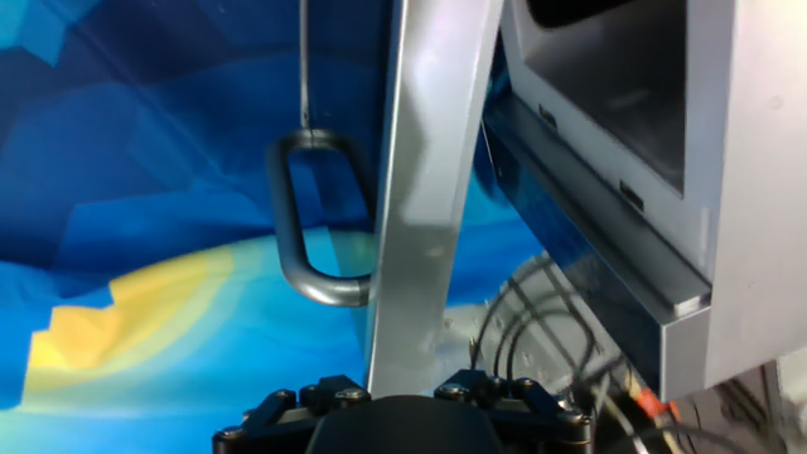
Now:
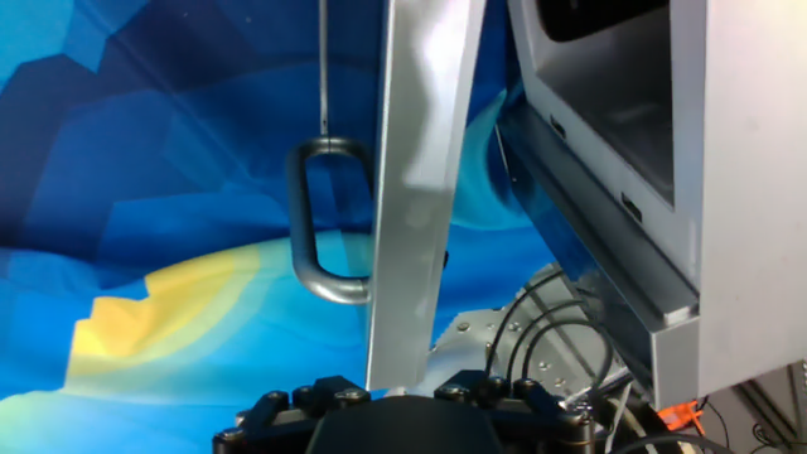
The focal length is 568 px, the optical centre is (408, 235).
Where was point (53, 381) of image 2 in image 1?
[8, 398]
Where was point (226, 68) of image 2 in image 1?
[195, 58]
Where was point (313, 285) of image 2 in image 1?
[303, 287]
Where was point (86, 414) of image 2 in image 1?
[50, 432]
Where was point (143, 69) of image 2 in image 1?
[104, 60]
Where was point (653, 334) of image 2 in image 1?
[664, 327]
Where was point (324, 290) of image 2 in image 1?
[316, 292]
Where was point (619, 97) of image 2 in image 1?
[613, 83]
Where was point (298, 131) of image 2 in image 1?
[276, 125]
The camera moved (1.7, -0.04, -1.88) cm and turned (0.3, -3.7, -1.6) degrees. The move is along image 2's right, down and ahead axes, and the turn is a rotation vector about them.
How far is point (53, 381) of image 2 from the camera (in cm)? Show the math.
In image 1: (8, 398)
Lens distortion: small
With the camera's turn undone = (8, 398) rotated by (-0.3, 3.7, 1.6) degrees = (56, 384)
Disparity in x = 56 - 53 = 3 px, too small to triangulate
Depth by eye ≈ 56.8 cm
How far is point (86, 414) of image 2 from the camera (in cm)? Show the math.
In image 1: (50, 432)
Lens distortion: small
With the camera's turn undone = (50, 432) rotated by (-0.3, 3.7, 1.6) degrees = (94, 419)
Disparity in x = 94 - 86 = 8 px, too small to triangulate
Depth by eye ≈ 60.8 cm
